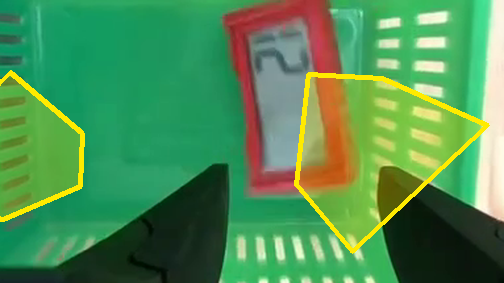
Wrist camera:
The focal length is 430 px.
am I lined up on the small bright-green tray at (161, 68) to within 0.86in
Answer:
no
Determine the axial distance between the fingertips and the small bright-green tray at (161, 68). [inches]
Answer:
2.4
